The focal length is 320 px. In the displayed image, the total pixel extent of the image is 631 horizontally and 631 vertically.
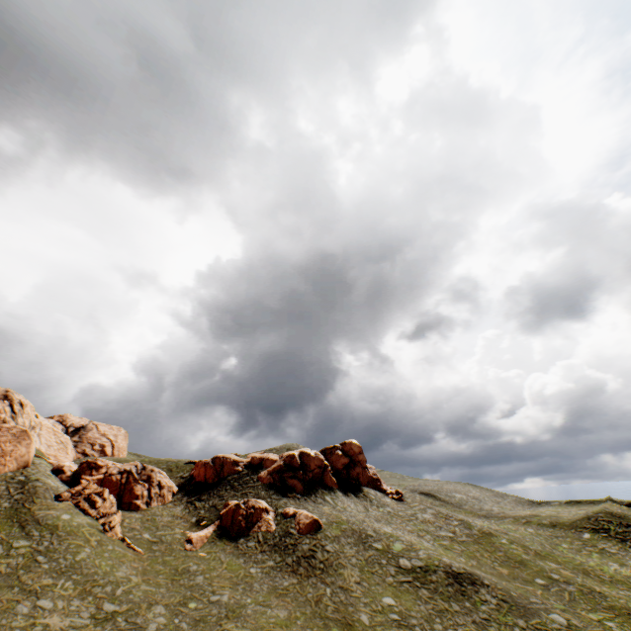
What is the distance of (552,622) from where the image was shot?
86.8 ft

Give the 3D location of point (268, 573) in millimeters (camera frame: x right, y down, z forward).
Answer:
(-4409, 24337, 29495)

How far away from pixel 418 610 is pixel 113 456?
65919 mm

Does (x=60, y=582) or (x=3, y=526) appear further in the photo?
(x=3, y=526)

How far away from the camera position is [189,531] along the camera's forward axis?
36.3 meters

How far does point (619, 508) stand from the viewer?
171 feet

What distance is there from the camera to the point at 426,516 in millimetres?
46370

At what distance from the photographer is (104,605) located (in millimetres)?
22593

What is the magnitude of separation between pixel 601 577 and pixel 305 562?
33062 mm

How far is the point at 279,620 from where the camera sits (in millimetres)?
23753

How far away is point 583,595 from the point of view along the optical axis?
30762mm

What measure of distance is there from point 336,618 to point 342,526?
12217 mm

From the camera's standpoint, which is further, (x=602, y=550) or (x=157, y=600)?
(x=602, y=550)

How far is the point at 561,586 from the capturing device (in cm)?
3201

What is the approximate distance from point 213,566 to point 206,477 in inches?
778

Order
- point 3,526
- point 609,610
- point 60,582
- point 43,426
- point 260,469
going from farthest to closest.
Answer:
point 43,426 → point 260,469 → point 609,610 → point 3,526 → point 60,582

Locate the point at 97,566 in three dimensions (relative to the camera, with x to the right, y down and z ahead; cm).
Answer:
(-1796, 2082, 2592)

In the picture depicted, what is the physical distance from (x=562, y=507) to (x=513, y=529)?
31.1m

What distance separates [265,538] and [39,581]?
19341 millimetres

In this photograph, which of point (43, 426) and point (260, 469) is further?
point (43, 426)

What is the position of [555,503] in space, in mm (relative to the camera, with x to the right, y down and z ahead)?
(54688, 43449, 71916)

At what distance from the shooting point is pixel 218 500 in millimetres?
42737

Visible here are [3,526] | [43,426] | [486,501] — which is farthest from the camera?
[486,501]
